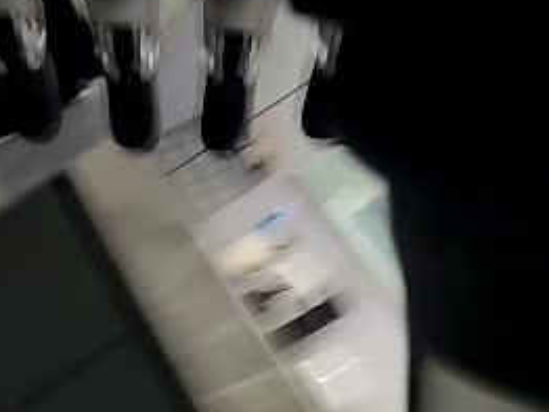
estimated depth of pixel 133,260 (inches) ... 41.6
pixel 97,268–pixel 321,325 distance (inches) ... 16.7
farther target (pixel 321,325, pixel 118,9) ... pixel 321,325
